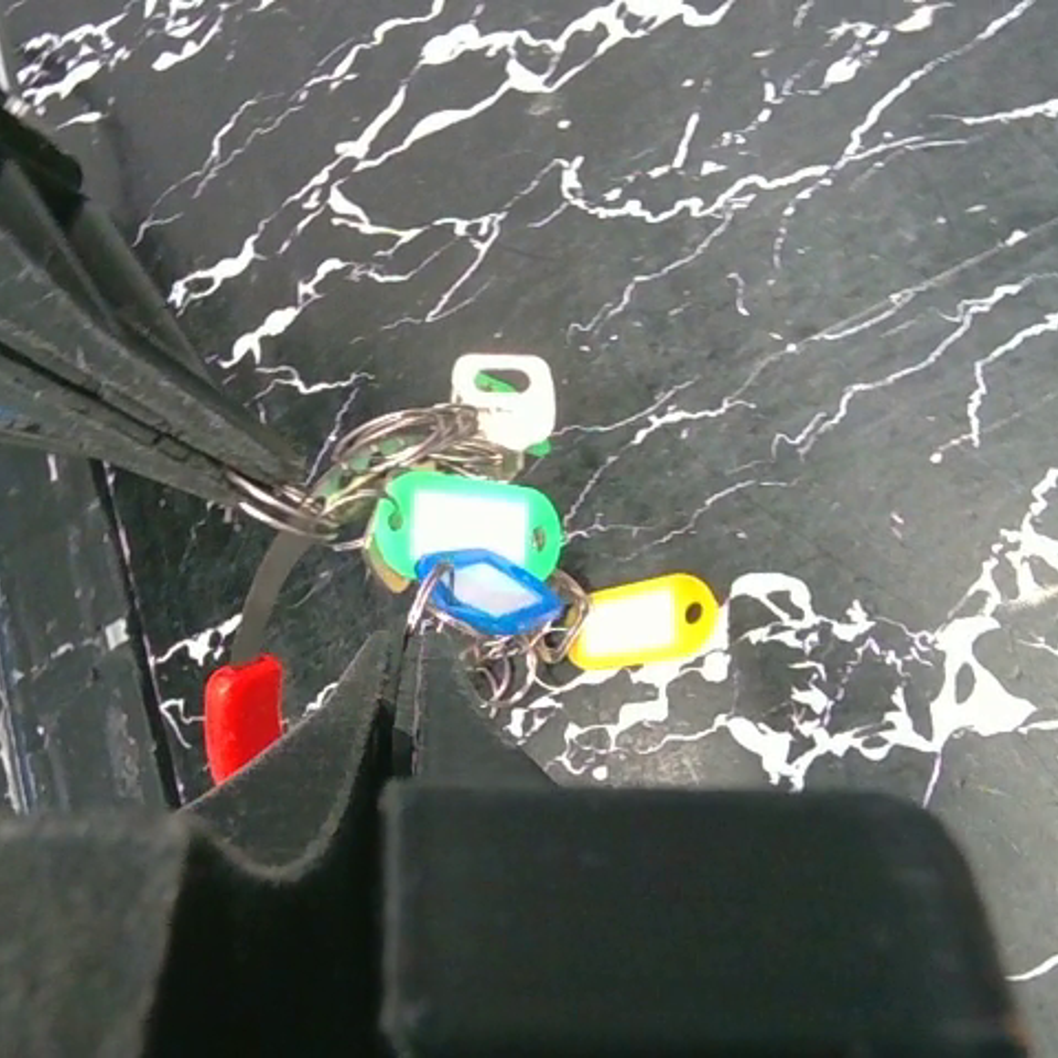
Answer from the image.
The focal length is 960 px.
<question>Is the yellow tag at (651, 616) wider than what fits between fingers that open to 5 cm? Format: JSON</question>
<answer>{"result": false}</answer>
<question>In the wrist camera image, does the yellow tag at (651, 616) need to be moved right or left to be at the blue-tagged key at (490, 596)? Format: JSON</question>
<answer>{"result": "left"}</answer>
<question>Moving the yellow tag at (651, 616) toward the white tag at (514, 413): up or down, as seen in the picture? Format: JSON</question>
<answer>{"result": "up"}</answer>
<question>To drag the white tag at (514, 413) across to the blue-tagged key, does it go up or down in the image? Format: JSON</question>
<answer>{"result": "down"}</answer>
